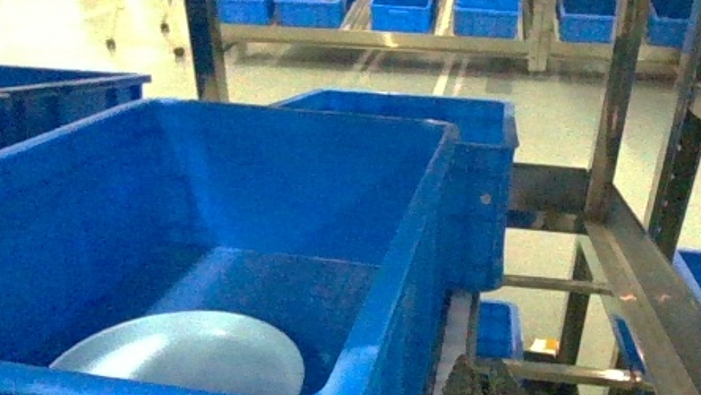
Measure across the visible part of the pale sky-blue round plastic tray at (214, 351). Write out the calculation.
Real size: about 17.0 cm
Edge pixels: (95, 334), (303, 364)
Size in the image = sqrt((303 - 95)^2 + (364 - 334)^2) = 210 px
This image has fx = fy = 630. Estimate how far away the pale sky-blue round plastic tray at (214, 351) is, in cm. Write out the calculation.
Distance from the camera = focal length * real size / size in the image = 630 * 17.0 / 210 = 51.0 cm
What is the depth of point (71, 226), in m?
0.55
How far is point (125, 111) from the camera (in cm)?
61.1
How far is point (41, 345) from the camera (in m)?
0.52
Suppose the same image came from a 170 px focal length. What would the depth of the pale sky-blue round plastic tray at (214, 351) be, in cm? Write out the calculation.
Distance from the camera = focal length * real size / size in the image = 170 * 17.0 / 210 = 13.8 cm
